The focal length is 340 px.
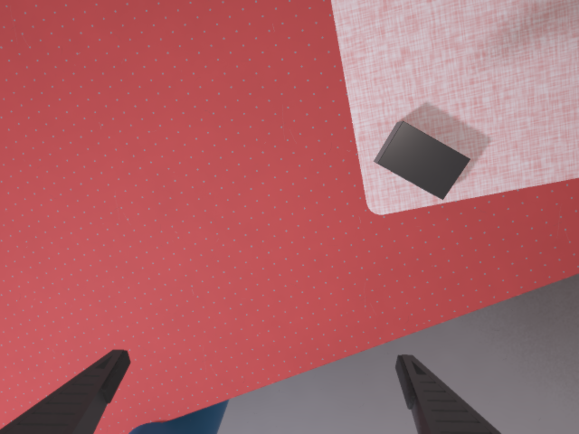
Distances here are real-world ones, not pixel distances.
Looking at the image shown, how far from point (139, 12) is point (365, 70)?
0.182 meters

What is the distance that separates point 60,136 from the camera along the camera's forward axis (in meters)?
0.295

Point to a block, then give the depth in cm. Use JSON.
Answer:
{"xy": [421, 159], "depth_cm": 25.0}

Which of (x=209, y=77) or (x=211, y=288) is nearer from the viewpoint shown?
(x=209, y=77)

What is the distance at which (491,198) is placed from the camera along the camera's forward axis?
27.3 cm

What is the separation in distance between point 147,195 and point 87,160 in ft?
0.195

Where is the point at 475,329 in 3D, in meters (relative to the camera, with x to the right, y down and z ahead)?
(0.349, 0.211, 0.641)

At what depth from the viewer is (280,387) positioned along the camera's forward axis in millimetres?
746

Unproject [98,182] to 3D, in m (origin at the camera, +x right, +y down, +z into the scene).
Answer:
(-0.168, -0.031, 0.300)

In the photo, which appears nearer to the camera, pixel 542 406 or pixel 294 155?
pixel 294 155

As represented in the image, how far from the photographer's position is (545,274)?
0.282m

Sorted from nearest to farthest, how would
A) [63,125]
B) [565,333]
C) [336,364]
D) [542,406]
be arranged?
[63,125], [542,406], [565,333], [336,364]

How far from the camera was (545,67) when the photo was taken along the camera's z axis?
0.249 metres

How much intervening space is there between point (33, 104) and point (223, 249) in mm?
202

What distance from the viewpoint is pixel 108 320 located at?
33.0 cm

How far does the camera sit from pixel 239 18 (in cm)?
26.1

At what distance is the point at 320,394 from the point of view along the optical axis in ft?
2.186

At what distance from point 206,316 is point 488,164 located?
0.899 ft
